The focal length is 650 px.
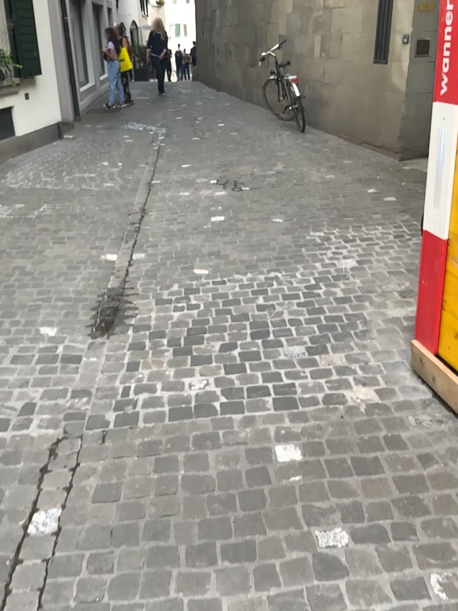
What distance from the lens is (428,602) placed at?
5.76 feet

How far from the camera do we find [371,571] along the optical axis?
186cm

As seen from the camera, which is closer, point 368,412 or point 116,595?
point 116,595

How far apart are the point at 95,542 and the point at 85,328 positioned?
5.05 feet

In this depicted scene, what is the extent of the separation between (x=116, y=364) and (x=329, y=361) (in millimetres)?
997

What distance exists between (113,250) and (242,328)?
5.13 feet

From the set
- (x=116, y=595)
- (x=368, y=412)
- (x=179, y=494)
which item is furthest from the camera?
(x=368, y=412)

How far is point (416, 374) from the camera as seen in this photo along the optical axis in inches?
109

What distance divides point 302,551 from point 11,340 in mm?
1968

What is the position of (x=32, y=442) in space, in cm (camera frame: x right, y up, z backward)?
(-77, -53, -251)

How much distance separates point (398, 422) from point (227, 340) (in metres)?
1.00

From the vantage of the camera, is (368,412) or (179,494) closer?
(179,494)

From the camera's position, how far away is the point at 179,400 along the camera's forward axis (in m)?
2.74

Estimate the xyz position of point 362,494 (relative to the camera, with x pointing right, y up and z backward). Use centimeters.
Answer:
(44, -62, -215)

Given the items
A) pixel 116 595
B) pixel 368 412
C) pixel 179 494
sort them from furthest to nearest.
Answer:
pixel 368 412 > pixel 179 494 > pixel 116 595

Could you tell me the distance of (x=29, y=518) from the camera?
84.4 inches

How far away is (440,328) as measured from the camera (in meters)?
2.65

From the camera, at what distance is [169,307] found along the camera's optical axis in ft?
11.8

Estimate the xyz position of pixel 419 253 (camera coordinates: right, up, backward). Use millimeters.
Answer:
(755, 206, -2566)

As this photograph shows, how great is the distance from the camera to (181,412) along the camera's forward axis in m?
2.66

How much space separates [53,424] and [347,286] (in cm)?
187

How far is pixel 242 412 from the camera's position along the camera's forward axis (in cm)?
263
